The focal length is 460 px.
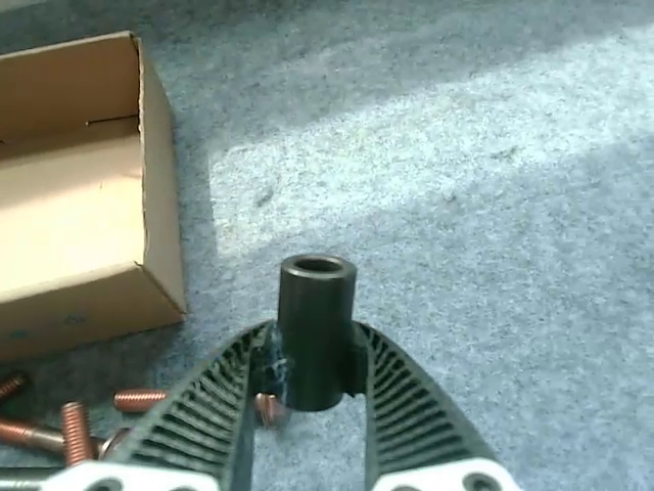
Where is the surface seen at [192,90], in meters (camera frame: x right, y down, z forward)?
(-0.095, -0.102, 0.303)

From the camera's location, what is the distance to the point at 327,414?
19.4 centimetres

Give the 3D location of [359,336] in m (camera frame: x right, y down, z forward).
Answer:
(0.005, 0.023, 0.120)

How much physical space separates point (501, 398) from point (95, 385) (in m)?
0.176

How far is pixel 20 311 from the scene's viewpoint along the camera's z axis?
0.581ft

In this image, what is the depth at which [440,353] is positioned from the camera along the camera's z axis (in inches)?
8.06

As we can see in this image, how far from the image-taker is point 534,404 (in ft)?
0.630

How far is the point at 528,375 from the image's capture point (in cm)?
19.8

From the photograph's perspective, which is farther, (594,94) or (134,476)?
(594,94)

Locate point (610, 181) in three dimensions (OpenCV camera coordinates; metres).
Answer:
(0.146, -0.035, 0.248)

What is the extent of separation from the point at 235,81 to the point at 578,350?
10.00 inches

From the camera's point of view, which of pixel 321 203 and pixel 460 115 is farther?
pixel 460 115

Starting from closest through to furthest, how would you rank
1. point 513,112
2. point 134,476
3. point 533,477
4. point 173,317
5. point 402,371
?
point 134,476 < point 402,371 < point 533,477 < point 173,317 < point 513,112

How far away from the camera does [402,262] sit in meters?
0.229

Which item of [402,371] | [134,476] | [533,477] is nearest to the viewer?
[134,476]

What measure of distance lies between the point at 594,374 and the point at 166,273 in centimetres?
18.8

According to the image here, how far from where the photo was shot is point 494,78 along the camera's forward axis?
294mm

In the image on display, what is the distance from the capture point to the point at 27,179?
267 millimetres

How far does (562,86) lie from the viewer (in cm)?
28.7

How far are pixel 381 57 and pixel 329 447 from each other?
244mm

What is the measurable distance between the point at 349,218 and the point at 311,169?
0.134 ft

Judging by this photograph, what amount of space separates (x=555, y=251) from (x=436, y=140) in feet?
0.298
